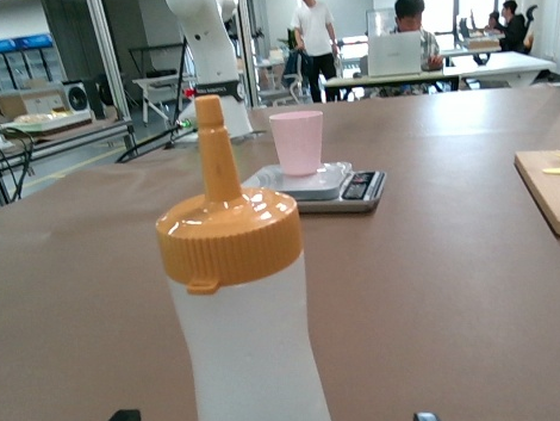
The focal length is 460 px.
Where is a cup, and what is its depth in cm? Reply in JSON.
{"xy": [297, 131], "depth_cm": 63.3}
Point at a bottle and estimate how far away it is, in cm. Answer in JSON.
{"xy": [230, 240], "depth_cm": 15.1}
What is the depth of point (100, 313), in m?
0.435
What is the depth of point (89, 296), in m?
0.469
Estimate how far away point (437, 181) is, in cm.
70.5
